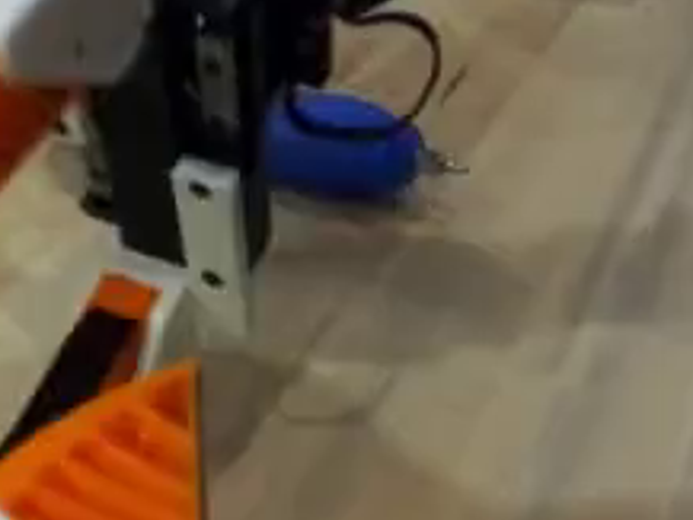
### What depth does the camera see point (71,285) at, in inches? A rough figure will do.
Approximately 20 in

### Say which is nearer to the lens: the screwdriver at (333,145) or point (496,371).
Point (496,371)

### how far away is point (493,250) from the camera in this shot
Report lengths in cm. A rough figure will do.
Approximately 55 cm

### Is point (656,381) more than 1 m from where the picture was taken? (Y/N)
N

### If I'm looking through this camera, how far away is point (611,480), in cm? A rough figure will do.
Approximately 43 cm

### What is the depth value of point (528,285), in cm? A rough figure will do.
Approximately 53 cm

